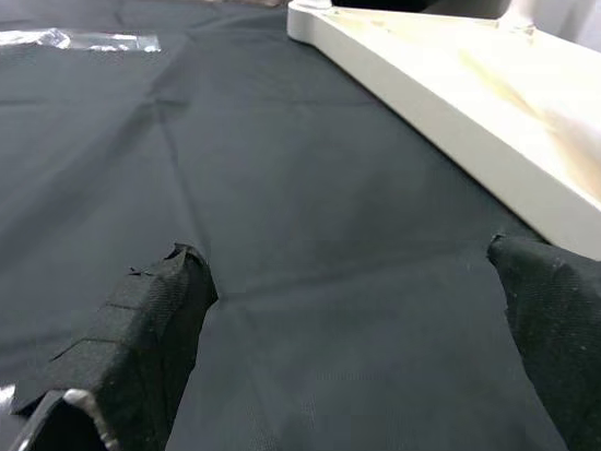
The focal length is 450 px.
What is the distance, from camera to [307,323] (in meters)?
0.18

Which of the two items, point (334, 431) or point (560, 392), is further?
point (334, 431)

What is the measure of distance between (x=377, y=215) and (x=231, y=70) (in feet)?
0.76

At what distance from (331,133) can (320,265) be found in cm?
14.7

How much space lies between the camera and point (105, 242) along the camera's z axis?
7.84 inches

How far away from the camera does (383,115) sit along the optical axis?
372mm

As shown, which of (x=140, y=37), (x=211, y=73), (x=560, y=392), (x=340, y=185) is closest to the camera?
(x=560, y=392)

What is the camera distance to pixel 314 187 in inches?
10.29

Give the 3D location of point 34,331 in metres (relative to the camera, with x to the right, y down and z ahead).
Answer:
(-0.093, 0.037, 0.159)

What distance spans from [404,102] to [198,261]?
31.4 centimetres

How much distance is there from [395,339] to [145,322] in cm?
12.7

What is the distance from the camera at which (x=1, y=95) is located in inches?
11.80

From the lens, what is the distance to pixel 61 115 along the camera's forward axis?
0.29 metres

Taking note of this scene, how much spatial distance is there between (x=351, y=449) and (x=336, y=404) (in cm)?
1.6

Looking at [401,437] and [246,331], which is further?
[246,331]

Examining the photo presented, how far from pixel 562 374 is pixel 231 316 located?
0.12 meters

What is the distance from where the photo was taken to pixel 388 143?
32.6 centimetres

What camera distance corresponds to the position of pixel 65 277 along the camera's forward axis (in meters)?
0.18

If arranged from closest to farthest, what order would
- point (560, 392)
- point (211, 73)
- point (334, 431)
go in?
point (560, 392), point (334, 431), point (211, 73)

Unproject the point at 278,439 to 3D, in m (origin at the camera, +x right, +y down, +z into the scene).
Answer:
(-0.007, 0.067, 0.138)

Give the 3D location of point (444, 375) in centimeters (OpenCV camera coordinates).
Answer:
(5.4, 5.7, 16.6)

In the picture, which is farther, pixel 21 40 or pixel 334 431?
pixel 21 40

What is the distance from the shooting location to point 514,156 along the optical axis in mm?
271
